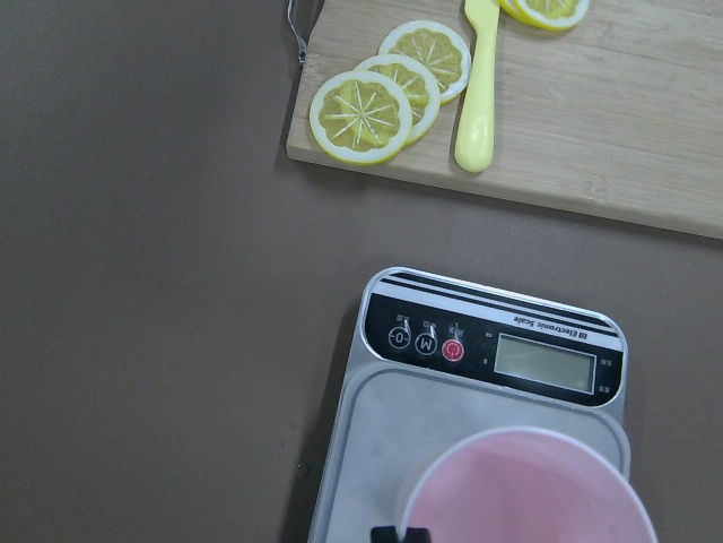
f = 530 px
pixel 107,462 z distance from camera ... 0.269 m
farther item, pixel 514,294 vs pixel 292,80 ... pixel 292,80
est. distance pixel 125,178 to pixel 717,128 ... 0.364 m
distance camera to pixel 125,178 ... 0.307 m
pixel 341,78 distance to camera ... 0.305 m
